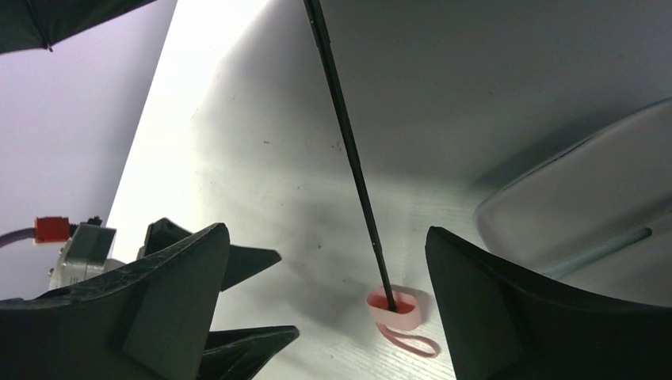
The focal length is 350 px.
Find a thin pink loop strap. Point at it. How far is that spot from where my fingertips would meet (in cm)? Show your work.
Where the fingertips would meet: at (326, 231), depth ≈ 14.9 cm
Thin pink loop strap: at (393, 336), depth ≈ 34.7 cm
Ahead = object depth - fingertip depth = 34.7 - 14.9 = 19.8 cm
Right of the fingertips ≈ 6.4 cm
Down from the fingertips ≈ 13.0 cm
Distance = √(ahead² + right² + down²) = √(19.8² + 6.4² + 13.0²) = 24.5 cm
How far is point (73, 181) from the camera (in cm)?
68.8
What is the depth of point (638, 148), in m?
0.280
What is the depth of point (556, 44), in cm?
33.1
